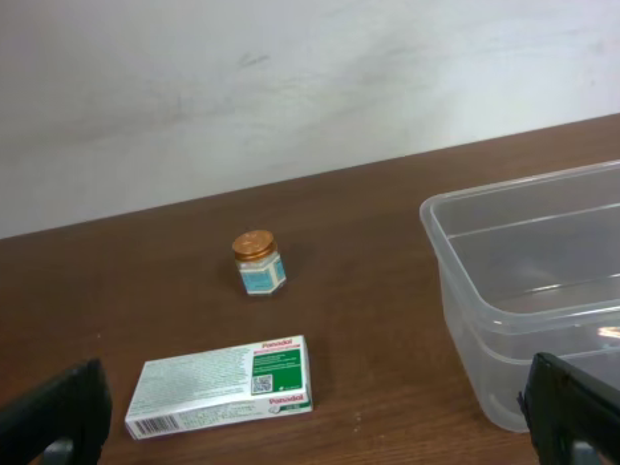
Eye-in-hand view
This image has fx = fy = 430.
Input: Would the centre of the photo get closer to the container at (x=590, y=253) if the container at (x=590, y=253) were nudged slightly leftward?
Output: Yes.
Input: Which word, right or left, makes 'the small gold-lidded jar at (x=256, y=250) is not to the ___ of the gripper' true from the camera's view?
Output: Right.
